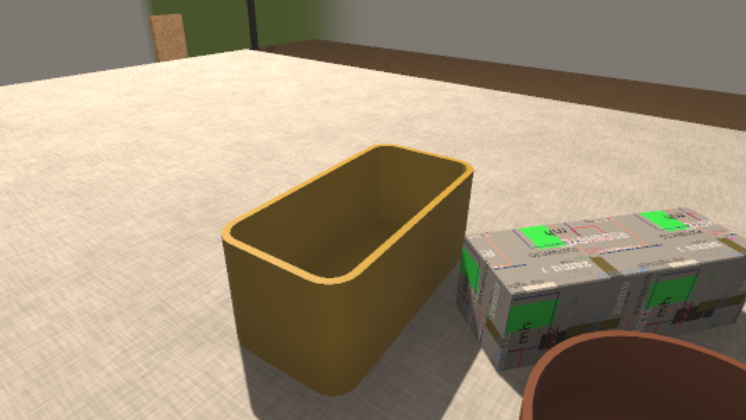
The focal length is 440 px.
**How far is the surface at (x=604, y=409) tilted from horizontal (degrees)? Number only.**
0

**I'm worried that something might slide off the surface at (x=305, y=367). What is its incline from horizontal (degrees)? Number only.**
90

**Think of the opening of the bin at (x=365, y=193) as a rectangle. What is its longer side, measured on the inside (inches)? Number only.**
6.9

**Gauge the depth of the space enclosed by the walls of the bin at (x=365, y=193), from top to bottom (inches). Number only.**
2.9

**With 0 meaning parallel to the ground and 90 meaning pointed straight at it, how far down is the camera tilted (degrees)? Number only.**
29

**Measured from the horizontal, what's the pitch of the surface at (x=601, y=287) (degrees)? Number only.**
89

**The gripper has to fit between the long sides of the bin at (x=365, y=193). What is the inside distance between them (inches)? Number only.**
3.3

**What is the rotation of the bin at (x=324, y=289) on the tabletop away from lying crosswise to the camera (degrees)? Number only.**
57

